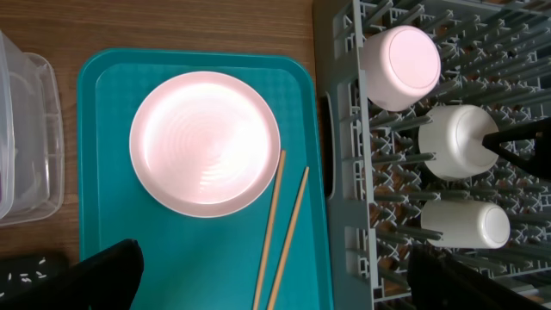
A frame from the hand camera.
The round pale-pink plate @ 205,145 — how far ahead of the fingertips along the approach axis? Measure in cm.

26.6 cm

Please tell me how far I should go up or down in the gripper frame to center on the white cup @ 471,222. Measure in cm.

Down: 16.1 cm

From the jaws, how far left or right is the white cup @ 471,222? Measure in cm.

Right: 25.0 cm

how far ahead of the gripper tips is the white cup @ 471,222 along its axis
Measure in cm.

21.1 cm

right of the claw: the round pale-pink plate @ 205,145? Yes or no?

No

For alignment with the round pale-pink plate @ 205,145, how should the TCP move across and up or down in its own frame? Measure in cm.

Left: 9.4 cm; down: 7.8 cm

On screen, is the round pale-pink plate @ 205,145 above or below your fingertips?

Above

